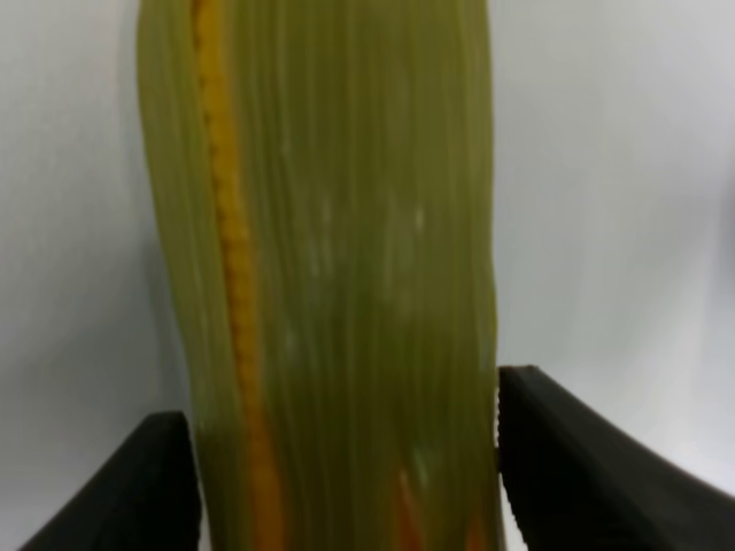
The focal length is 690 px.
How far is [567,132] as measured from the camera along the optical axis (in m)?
0.140

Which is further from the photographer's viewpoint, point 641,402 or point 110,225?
point 641,402

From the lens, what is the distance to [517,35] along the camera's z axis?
0.432 ft

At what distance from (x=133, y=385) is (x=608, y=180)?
103 millimetres

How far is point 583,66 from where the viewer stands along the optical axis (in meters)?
0.138

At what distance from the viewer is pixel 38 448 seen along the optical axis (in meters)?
0.123

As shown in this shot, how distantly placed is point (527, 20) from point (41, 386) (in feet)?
0.361

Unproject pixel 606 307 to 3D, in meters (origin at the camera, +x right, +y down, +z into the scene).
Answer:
(0.053, 0.006, 0.152)

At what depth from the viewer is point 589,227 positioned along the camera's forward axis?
146 mm

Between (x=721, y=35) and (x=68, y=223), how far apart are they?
0.135 m

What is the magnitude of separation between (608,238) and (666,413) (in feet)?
0.157

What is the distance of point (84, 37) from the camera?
11.0cm

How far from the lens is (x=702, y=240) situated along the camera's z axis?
15.7cm

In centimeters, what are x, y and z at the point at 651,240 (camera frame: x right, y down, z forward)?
(6.3, -0.9, 15.2)

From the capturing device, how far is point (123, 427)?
0.127 meters
